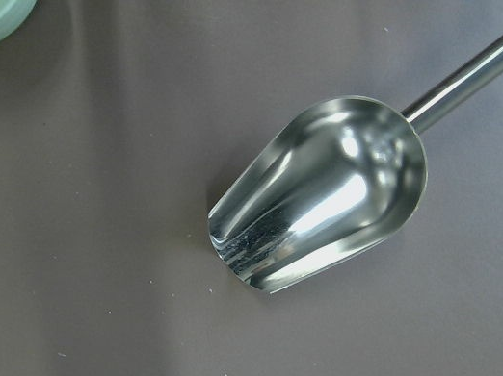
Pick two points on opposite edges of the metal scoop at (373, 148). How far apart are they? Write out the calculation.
Actual span ≈ 8.7 cm
Opposite edges: (347, 96), (408, 218)
Span in pixels = sqrt((408 - 347)^2 + (218 - 96)^2) = 136 px
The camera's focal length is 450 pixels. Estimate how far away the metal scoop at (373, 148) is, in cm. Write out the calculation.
Distance = focal length * actual span / span in pixels = 450 * 8.7 / 136 = 28.8 cm
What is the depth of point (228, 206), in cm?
30.8
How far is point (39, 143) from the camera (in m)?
0.323
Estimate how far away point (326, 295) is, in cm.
32.3
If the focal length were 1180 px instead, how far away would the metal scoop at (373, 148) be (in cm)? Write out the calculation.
Distance = focal length * actual span / span in pixels = 1180 * 8.7 / 136 = 75.5 cm
